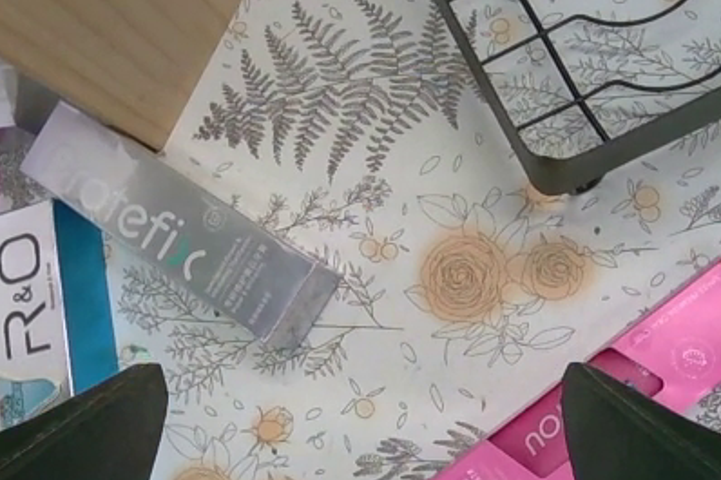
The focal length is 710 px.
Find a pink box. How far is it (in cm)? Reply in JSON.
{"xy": [707, 330], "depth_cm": 27.2}
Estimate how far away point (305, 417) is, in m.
0.344
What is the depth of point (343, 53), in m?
0.365
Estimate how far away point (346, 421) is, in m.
0.338
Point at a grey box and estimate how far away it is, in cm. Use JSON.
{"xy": [187, 238], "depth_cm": 33.1}
